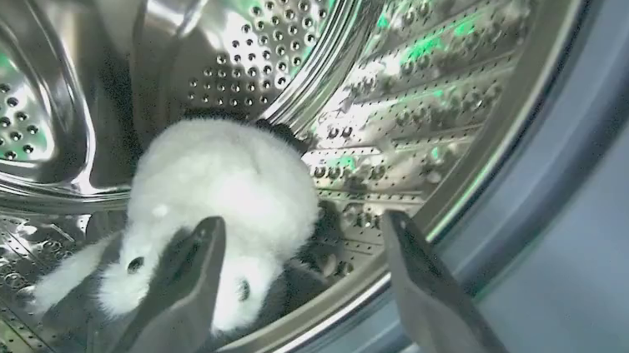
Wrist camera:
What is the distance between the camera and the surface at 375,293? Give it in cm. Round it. approximately 19 centimeters
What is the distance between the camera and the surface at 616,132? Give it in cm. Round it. approximately 13 centimeters
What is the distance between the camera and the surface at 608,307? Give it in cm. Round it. approximately 13 centimeters
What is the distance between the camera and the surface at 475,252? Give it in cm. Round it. approximately 17 centimeters
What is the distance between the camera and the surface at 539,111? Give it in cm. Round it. approximately 15 centimeters
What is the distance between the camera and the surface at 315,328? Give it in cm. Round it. approximately 20 centimeters
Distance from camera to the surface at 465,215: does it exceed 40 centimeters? no
